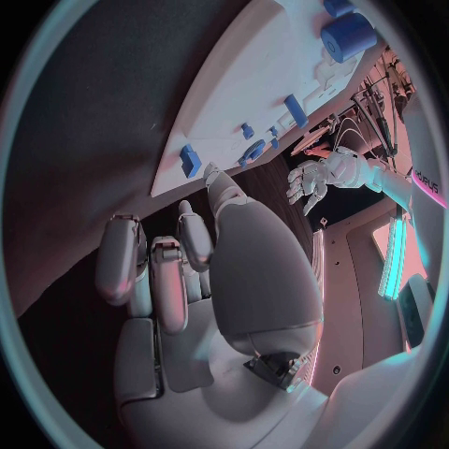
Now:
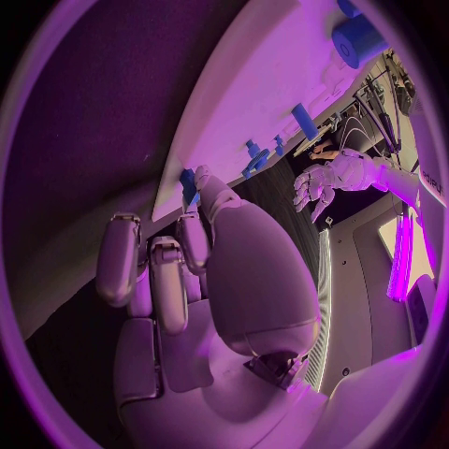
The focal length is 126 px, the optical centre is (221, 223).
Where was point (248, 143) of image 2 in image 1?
[243, 126]
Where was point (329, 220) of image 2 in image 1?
[324, 221]
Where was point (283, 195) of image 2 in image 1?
[279, 192]
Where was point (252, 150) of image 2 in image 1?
[246, 132]
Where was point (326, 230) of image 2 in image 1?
[321, 231]
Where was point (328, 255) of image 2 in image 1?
[322, 255]
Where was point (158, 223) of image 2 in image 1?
[157, 200]
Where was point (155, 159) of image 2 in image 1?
[160, 130]
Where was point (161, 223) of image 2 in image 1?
[160, 201]
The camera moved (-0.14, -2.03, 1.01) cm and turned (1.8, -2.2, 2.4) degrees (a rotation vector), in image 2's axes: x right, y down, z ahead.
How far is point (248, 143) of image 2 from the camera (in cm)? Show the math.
In image 1: (243, 126)
Lens distortion: too large to triangulate
Depth by eye ≈ 12.5 cm
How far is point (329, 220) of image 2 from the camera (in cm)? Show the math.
In image 1: (324, 221)
Lens distortion: too large to triangulate
Depth by eye ≈ 226.8 cm
